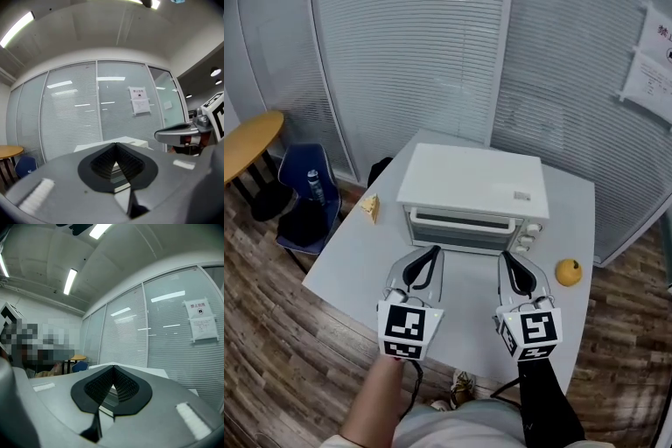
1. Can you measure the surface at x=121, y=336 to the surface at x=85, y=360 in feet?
5.4 ft
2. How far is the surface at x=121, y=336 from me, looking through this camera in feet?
3.7 ft
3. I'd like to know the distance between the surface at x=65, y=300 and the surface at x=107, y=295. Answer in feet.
8.4 ft
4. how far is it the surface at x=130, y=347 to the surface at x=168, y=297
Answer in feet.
2.9 ft
